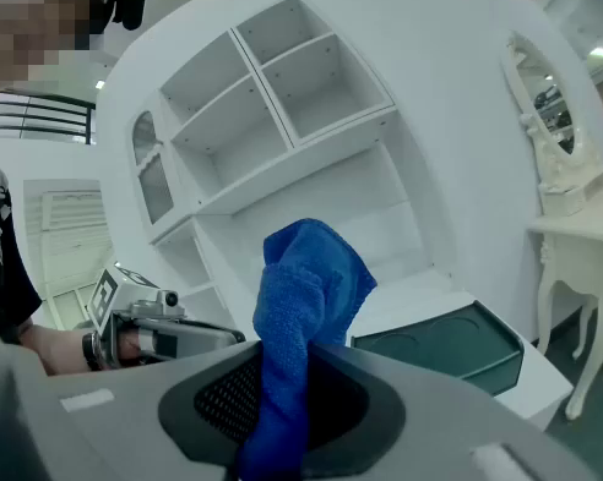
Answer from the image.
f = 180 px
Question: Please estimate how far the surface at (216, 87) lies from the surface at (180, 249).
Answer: 79.0 cm

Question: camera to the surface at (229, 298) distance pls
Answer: 62.6 cm

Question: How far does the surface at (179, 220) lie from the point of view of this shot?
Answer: 59.6 cm

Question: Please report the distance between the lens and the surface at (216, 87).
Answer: 68.6 cm

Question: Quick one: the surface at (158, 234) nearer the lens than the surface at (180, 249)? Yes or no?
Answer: yes

